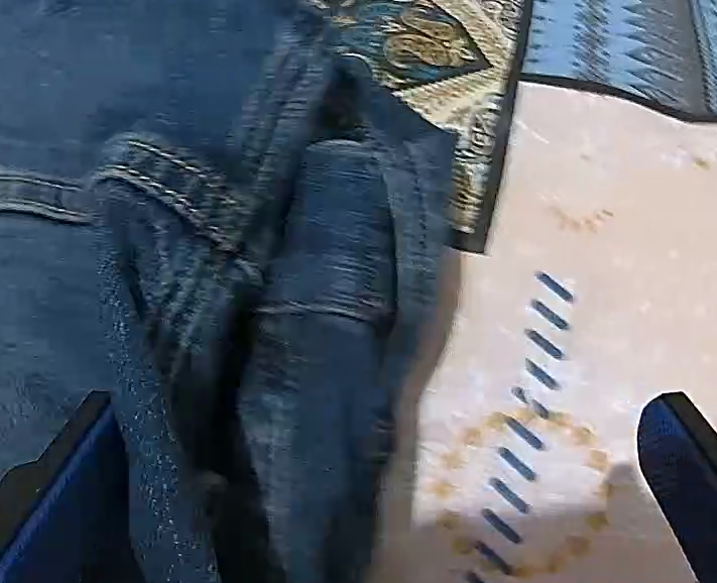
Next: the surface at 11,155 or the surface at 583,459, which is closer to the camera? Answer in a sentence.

It's the surface at 11,155.

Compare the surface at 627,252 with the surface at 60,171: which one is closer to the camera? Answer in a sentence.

I'd say the surface at 60,171.

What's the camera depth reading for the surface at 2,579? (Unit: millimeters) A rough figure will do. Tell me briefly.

Around 62 mm.

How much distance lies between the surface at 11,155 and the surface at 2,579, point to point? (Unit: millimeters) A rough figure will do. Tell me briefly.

108 mm or so.

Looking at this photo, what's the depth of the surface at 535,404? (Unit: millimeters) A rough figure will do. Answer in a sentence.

I'd estimate 185 mm.

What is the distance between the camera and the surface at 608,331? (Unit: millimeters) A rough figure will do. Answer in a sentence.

The depth is 188 mm.

